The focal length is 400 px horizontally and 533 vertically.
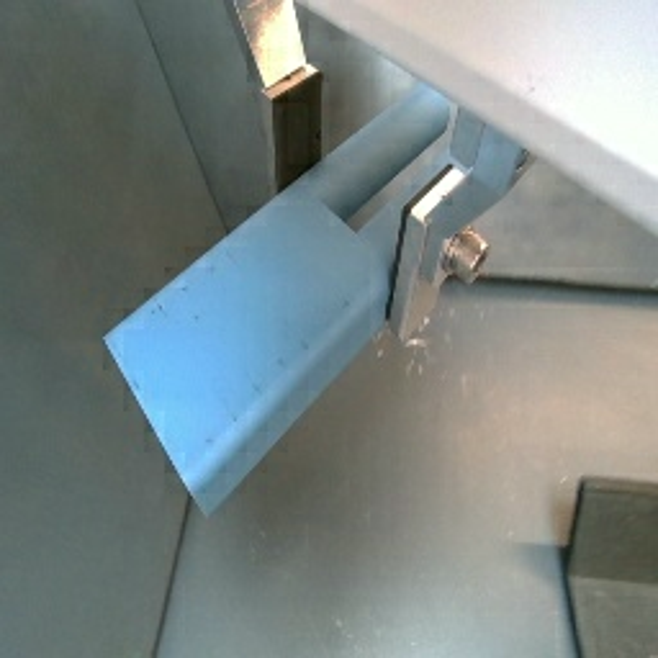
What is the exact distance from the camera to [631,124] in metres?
0.053

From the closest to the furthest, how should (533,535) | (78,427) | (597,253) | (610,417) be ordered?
(78,427)
(533,535)
(610,417)
(597,253)

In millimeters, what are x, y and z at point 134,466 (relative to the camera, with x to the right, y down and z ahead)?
(-95, 52, 205)

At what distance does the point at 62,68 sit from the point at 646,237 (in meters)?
0.380

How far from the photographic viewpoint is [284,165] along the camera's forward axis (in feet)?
0.532

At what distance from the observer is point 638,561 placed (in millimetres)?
201

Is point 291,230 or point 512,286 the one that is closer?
point 291,230

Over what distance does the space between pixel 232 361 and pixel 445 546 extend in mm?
158

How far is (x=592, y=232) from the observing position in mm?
279

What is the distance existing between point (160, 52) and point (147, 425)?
0.201m

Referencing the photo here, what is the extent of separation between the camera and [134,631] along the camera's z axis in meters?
0.188

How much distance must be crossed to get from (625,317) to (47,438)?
0.356m

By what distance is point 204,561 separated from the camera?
0.215 m

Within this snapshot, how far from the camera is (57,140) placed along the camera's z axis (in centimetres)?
21.2

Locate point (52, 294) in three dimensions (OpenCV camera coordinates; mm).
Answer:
(-130, -14, 193)

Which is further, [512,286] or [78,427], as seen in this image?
[512,286]

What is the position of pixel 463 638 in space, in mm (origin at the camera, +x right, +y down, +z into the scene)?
(71, 115, 199)

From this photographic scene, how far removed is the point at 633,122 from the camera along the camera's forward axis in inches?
2.07

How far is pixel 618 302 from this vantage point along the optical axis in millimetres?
288

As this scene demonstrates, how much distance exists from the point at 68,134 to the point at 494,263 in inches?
10.78

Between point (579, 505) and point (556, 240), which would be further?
point (556, 240)

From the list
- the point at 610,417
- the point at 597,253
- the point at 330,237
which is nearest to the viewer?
the point at 330,237

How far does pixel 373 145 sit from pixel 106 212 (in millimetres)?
152
